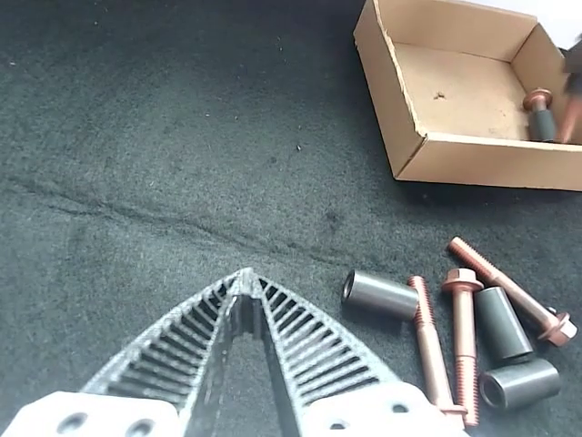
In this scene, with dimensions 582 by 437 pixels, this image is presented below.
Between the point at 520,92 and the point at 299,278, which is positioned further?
the point at 520,92

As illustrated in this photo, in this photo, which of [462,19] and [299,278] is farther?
[462,19]

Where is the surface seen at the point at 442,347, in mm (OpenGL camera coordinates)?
(78, -66, -205)

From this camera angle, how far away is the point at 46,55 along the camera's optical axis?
241 mm

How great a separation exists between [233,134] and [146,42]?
0.089m

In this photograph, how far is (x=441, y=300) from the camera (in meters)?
0.221

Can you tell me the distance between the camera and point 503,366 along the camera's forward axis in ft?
0.655

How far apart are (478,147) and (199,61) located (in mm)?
180

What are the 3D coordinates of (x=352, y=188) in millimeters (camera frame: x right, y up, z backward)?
(41, 15, -247)

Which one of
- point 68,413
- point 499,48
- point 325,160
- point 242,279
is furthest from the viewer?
point 499,48

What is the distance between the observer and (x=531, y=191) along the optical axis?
11.29 inches

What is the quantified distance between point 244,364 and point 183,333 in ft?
0.280

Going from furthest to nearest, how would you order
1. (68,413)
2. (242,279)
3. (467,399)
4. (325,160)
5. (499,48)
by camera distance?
(499,48) → (325,160) → (467,399) → (242,279) → (68,413)

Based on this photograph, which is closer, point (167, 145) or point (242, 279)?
point (242, 279)

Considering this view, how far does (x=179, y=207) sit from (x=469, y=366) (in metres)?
0.160

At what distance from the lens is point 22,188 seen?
0.195m

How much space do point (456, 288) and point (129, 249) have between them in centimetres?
16.4

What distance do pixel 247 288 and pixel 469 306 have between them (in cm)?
13.6

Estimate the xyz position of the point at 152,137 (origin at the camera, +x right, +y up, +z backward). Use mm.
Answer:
(-73, 42, -229)

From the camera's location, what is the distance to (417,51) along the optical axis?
0.336 m

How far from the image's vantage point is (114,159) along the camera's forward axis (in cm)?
21.6

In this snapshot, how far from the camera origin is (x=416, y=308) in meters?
0.197

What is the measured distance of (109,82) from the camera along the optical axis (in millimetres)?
243
